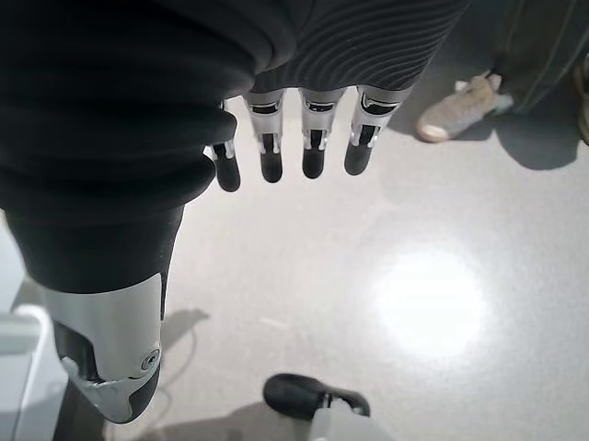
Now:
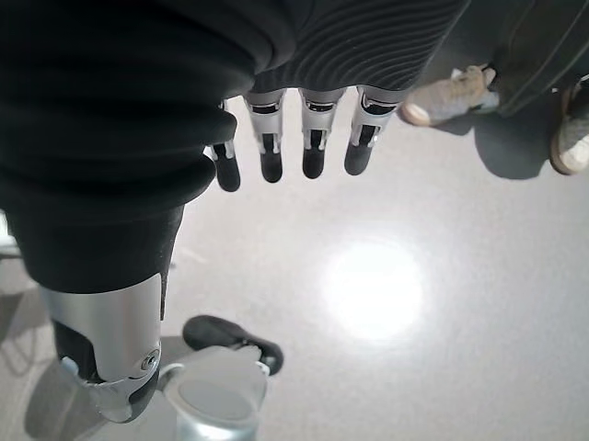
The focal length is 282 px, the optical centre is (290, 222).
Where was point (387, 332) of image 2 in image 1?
[470, 357]
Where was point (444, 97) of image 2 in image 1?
[456, 112]
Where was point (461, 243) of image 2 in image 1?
[520, 247]
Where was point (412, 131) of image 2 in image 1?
[434, 149]
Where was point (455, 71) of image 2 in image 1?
[459, 83]
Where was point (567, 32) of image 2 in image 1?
[563, 28]
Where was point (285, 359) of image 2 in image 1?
[371, 407]
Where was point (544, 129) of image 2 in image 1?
[567, 112]
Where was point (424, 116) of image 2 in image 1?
[442, 133]
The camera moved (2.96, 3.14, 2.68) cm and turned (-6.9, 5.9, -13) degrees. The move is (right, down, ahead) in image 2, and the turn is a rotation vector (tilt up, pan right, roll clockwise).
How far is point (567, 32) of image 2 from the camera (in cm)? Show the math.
Same point in image 1: (563, 28)
Lens distortion: too large to triangulate
Estimated depth: about 43.3 cm
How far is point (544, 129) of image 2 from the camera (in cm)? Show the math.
Same point in image 1: (567, 112)
Lens distortion: small
Corrected for the turn = (567, 112) rotated by (6.9, -5.9, 13) degrees = (544, 144)
Parallax in y = 144 - 129 = 15 px
Pixels from centre = 144 - 222 = -78 px
Depth = (focal length * move down - pixels from centre * move ahead) / parallax = (282 * 3.14 - (-78) * 2.68) / 15 = (885.48 - (-209.04)) / 15 = 1094.52 / 15 = 73.0 cm
